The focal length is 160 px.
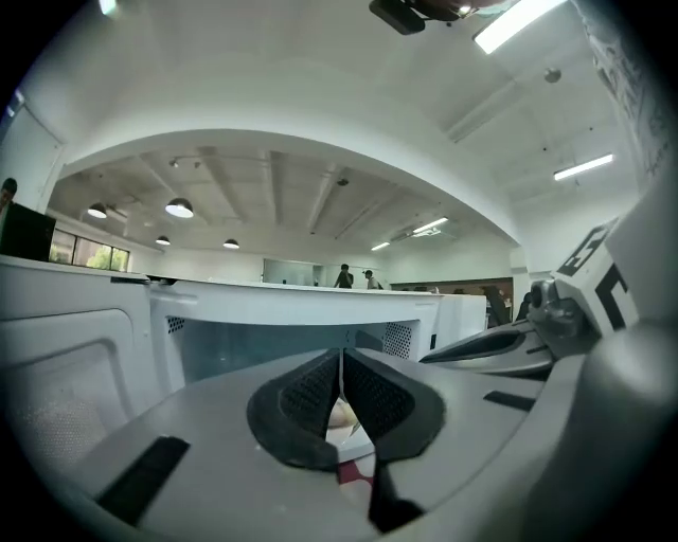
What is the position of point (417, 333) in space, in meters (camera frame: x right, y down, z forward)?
(0.105, 0.087, 0.194)

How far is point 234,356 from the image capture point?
0.299 metres

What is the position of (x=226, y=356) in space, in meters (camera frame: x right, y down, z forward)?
(-0.247, 0.189, 0.280)

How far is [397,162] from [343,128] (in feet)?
2.006

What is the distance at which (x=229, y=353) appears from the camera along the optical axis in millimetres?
291

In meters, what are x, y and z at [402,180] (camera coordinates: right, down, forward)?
(0.656, -0.942, 1.493)

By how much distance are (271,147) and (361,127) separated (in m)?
0.890

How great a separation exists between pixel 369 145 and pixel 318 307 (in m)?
1.667

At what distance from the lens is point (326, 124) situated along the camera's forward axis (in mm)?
1141

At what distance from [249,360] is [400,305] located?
355mm

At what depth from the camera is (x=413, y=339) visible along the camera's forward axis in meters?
0.199

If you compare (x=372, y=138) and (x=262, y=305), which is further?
(x=372, y=138)

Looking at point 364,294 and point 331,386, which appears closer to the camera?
point 331,386

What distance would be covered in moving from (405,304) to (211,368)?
353 millimetres

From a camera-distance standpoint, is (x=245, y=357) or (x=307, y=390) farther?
(x=245, y=357)

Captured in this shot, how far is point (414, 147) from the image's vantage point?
4.902 ft

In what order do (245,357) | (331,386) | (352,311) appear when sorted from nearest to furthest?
(331,386), (352,311), (245,357)

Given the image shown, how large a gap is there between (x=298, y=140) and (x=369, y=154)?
630 millimetres

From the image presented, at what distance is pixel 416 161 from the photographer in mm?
1466

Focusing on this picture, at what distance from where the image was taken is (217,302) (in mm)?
114

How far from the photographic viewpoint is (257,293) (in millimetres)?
127

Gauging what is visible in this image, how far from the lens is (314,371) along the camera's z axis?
7.5 cm

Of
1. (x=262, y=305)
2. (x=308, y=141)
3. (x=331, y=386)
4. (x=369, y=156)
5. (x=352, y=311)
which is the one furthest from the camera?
(x=369, y=156)
